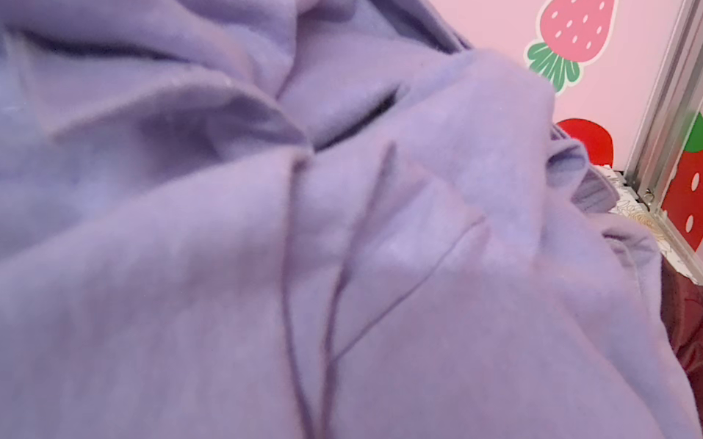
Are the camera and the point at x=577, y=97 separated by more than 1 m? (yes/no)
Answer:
no
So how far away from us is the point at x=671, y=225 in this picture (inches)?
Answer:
17 in
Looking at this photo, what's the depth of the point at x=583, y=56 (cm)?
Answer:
43 cm
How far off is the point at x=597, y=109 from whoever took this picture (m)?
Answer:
0.45 m
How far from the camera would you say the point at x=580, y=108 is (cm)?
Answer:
45 cm
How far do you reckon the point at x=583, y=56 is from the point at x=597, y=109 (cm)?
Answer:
5 cm
